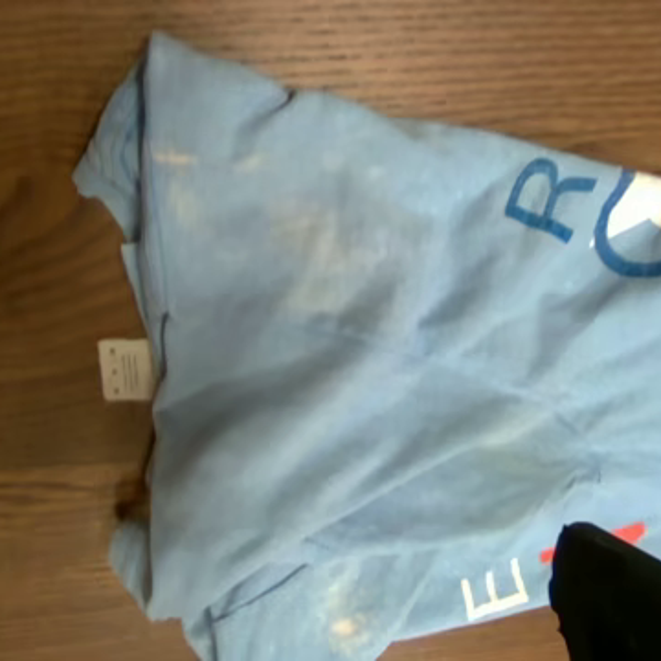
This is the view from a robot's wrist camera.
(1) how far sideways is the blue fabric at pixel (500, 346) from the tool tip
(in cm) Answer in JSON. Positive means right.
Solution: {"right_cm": 10.1}
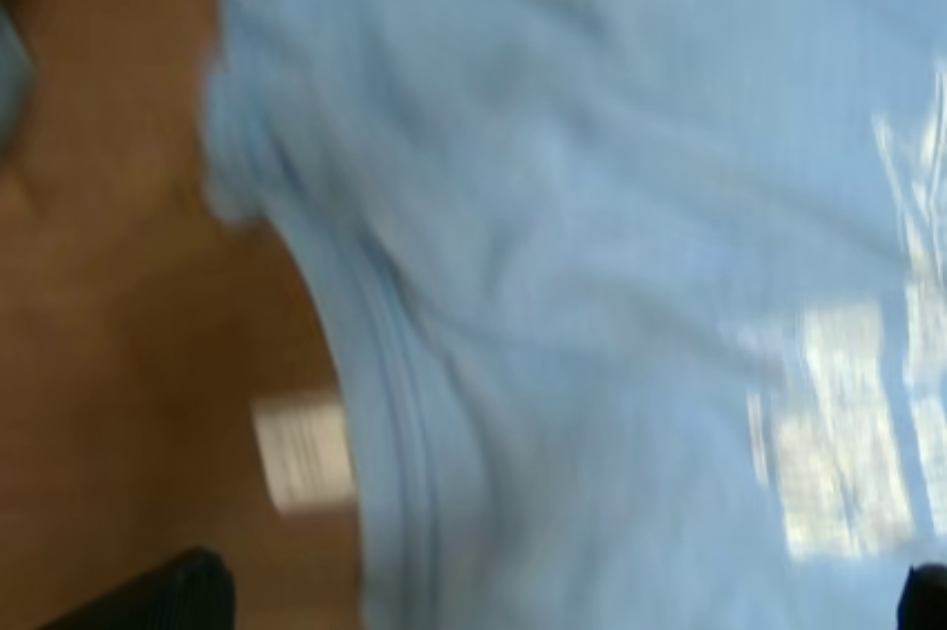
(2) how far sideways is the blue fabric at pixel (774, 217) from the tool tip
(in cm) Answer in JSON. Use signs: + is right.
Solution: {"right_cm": 6.4}
